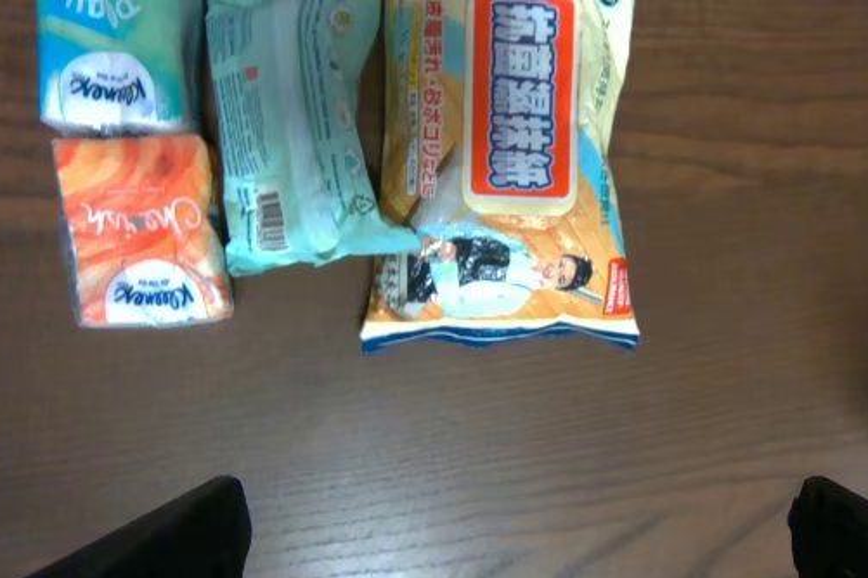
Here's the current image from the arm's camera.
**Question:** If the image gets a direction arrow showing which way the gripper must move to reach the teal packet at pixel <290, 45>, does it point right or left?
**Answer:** left

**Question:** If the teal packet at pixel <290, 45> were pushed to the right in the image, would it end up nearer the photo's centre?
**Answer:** yes

